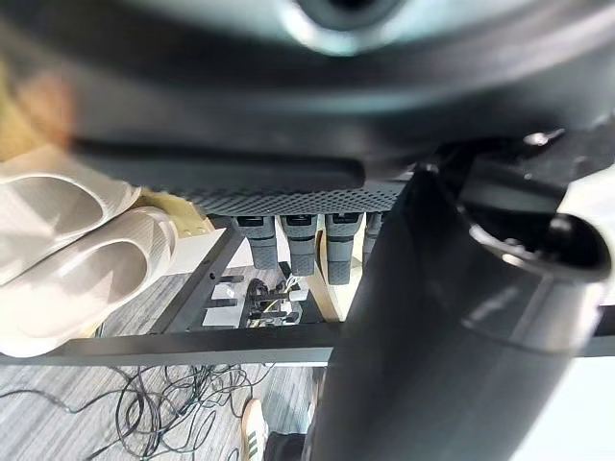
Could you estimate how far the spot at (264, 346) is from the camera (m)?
0.267
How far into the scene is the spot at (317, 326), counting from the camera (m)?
0.266
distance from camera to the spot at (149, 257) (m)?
0.365
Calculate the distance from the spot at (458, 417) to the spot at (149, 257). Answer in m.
0.391
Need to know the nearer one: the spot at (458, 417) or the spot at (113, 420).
spot at (458, 417)
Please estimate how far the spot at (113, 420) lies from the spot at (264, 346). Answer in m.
0.644
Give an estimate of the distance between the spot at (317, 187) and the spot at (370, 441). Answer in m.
0.062
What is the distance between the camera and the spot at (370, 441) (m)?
0.070
